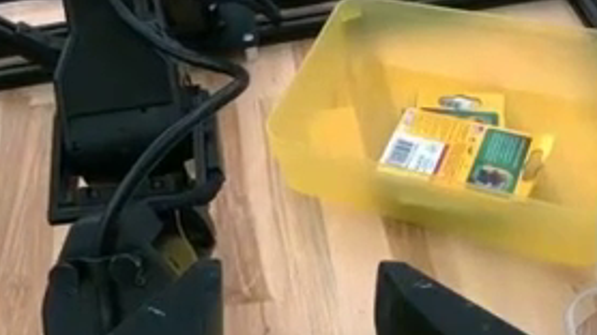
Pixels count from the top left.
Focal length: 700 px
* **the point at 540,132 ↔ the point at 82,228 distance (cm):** 41.9
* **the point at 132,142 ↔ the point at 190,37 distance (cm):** 37.9
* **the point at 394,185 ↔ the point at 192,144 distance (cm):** 22.3
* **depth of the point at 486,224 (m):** 0.506
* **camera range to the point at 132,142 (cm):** 32.1
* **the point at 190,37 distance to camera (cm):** 68.0
